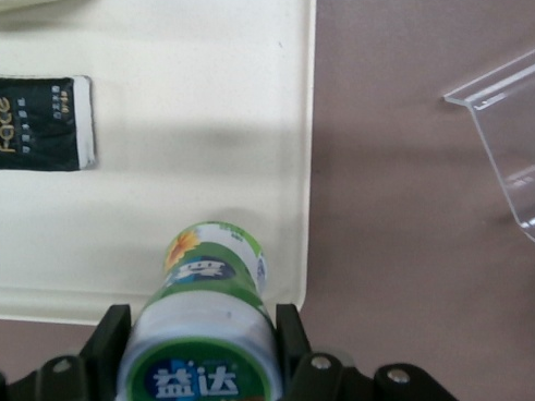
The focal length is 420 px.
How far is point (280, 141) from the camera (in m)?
0.251
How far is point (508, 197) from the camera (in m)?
0.247
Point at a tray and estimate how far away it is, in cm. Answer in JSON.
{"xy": [207, 79], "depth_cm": 24.7}
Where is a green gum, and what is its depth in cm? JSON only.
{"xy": [203, 349], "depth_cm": 12.8}
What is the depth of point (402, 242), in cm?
26.1
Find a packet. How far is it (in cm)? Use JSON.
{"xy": [25, 121], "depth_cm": 23.3}
